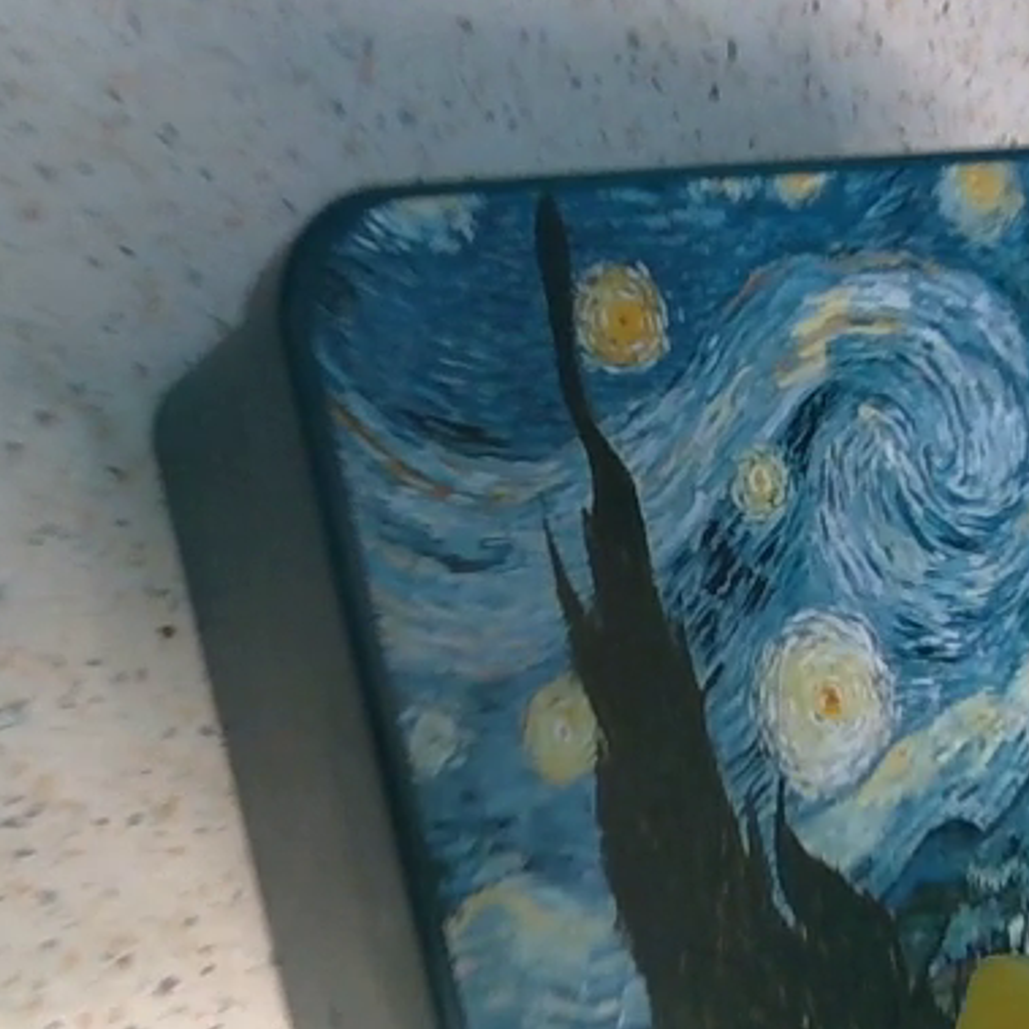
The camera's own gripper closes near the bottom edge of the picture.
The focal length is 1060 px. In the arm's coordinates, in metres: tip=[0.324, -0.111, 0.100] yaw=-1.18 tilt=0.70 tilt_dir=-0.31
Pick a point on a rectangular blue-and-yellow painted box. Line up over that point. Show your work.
Rectangular blue-and-yellow painted box: pixel (832, 652)
Where the gripper would land: (177, 851)
Offset right in the picture ≈ 0.063 m
Offset up in the picture ≈ 0.032 m
Picture right, in the arm's axes = (cos(yaw), sin(yaw)) = (cos(-1.18), sin(-1.18)) = (0.381, -0.925)
Picture up, in the arm's axes = (-sin(yaw), cos(yaw)) = (0.925, 0.381)
Move = offset right * picture right + offset up * picture up = 0.063 * (0.381, -0.925) + 0.032 * (0.925, 0.381) = (0.054, -0.046) m
Goal = tip + move = (0.324, -0.111) + (0.054, -0.046) = (0.378, -0.157) m
Length of the move = sqrt(0.054^2 + (-0.046)^2) = 0.071 m
Lined up already (within 0.02 m)? 0.071 >= 0.02, so no
